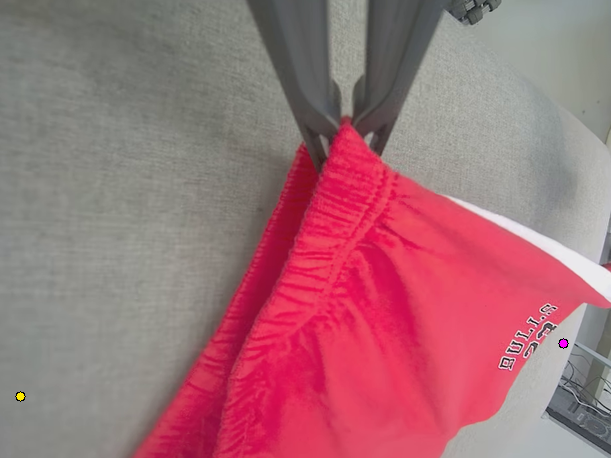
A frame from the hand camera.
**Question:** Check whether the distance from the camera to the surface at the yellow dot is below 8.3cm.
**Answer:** no

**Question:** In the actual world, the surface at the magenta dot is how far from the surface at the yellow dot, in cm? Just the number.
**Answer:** 58.1

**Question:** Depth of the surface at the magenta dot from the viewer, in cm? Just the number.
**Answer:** 42.6

